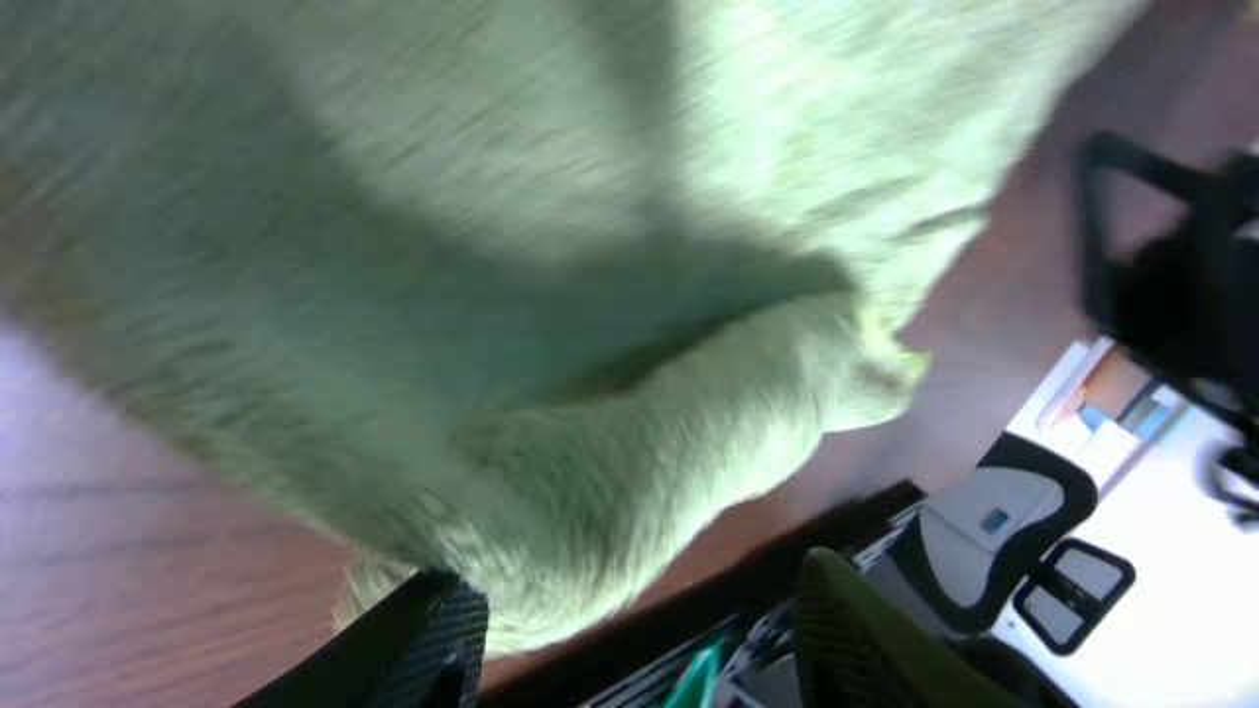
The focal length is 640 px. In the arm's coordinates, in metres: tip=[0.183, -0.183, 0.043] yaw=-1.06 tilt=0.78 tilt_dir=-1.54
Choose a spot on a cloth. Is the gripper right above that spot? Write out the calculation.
Cloth: pixel (492, 258)
Spot straight below the gripper: (438, 371)
Offset right in the image ~ 0.015 m
Offset up in the image ~ 0.020 m
Image right, in the arm's axes = (cos(yaw), sin(yaw)) = (cos(-1.06), sin(-1.06)) = (0.489, -0.872)
Image up, in the arm's axes = (-sin(yaw), cos(yaw)) = (0.872, 0.489)
Move = offset right * image right + offset up * image up = 0.015 * (0.489, -0.872) + 0.020 * (0.872, 0.489) = (0.025, -0.003) m
Target = tip + move = (0.183, -0.183) + (0.025, -0.003) = (0.208, -0.186) m
Length of the move = sqrt(0.025**2 + (-0.003)**2) = 0.025 m
Lined up (within 0.02 m)? 0.025 >= 0.02, so no
